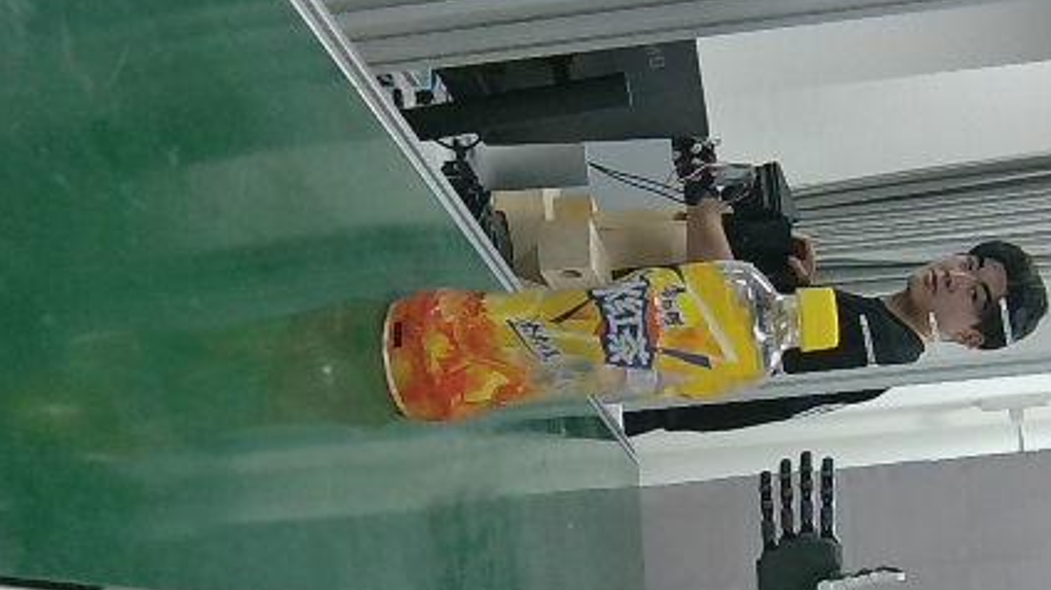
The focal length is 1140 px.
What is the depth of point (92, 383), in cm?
30.3
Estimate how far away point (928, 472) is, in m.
1.81
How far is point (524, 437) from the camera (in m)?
0.86
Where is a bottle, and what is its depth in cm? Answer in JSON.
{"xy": [700, 328], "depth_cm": 55.2}
